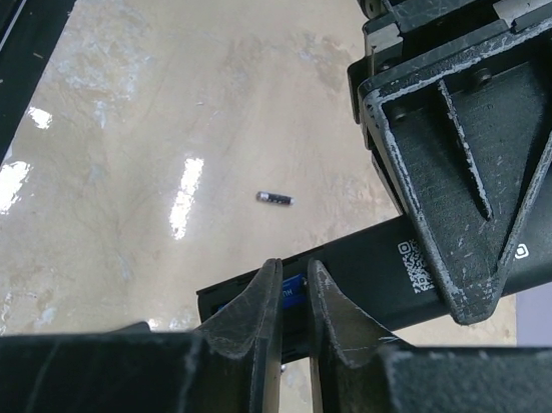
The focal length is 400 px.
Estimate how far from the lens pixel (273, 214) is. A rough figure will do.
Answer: 450 mm.
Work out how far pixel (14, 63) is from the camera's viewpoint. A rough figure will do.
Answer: 377 mm.
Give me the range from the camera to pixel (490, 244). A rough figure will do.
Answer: 123 mm.
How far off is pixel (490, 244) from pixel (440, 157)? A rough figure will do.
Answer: 33 mm.
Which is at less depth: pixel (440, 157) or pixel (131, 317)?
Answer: Pixel (440, 157).
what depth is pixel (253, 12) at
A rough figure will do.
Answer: 509 mm.
